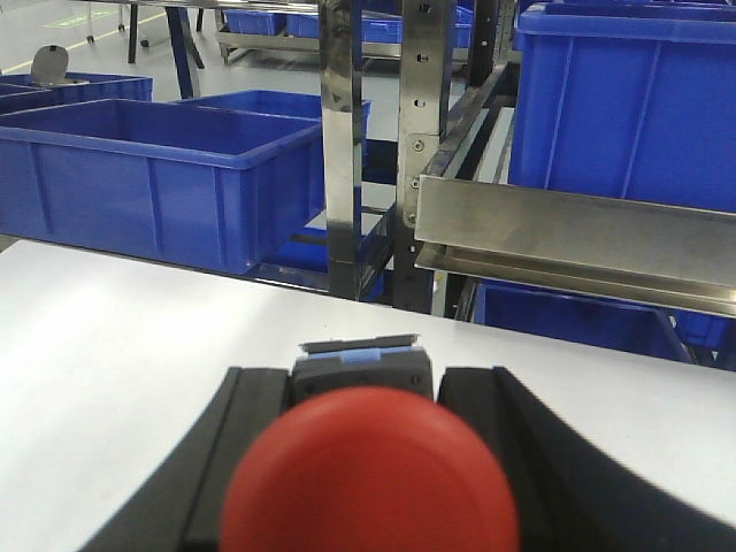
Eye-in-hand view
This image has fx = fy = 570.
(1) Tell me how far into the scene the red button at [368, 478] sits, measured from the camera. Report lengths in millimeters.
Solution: about 74 millimeters
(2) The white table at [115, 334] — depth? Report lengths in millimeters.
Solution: about 631 millimeters
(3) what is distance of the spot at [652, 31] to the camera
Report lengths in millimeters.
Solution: about 450 millimeters
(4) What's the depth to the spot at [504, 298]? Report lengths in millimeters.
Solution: about 1151 millimeters
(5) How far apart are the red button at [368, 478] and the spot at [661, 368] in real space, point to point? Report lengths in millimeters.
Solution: about 601 millimeters
